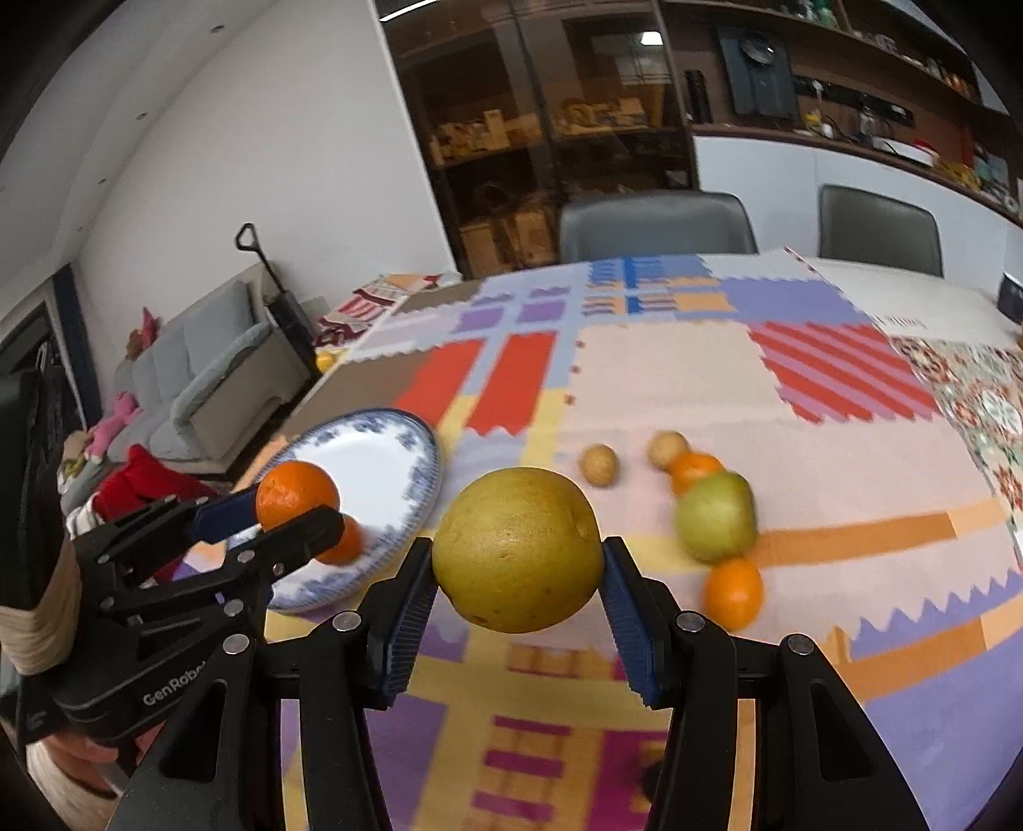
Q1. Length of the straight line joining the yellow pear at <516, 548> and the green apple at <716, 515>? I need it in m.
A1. Close to 0.124 m.

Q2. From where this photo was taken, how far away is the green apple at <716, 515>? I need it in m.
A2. Depth: 0.172 m.

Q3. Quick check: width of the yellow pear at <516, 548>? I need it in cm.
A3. Probably around 4.7 cm.

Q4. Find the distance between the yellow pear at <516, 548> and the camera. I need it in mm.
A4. Estimated at 95 mm.

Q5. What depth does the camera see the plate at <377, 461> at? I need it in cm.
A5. 32.8 cm, roughly.

